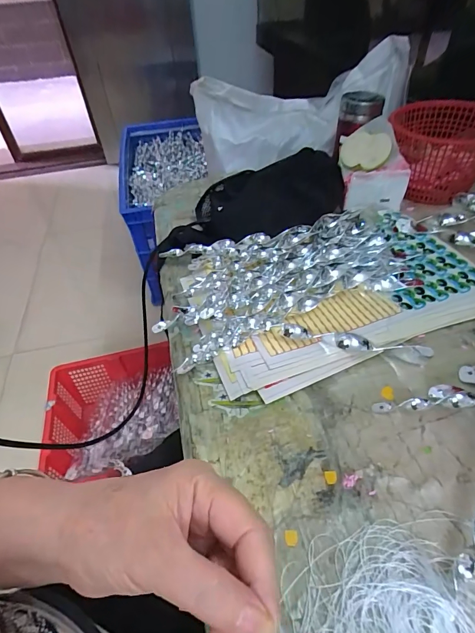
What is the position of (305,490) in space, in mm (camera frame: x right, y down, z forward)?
(60, 154, 326)

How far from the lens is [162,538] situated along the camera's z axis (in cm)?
16.5

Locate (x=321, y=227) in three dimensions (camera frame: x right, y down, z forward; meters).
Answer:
(0.124, -0.132, 0.545)

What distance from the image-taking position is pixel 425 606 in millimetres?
259

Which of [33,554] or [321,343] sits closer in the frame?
[33,554]

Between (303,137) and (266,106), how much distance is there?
0.105 m

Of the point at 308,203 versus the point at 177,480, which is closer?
the point at 177,480

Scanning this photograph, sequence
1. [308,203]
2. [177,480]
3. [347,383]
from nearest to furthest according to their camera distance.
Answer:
[177,480] → [347,383] → [308,203]

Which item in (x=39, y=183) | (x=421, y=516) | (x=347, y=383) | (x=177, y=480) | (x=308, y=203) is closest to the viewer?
(x=177, y=480)

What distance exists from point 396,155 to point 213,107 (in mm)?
394

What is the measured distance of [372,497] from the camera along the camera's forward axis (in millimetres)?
317

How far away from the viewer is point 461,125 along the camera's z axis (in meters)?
0.694

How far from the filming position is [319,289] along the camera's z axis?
45.1cm

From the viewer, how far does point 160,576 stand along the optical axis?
0.156m

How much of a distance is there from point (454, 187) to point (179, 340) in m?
0.543

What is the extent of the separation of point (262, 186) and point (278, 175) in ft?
0.129

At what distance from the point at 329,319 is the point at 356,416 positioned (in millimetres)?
129

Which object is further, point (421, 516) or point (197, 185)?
point (197, 185)

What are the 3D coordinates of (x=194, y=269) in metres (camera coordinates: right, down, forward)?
(-0.061, -0.067, 0.521)

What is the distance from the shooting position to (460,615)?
0.254 meters

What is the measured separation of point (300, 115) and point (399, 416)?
0.696 metres

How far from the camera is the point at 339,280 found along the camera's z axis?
459 mm

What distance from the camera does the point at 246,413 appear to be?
38.2cm
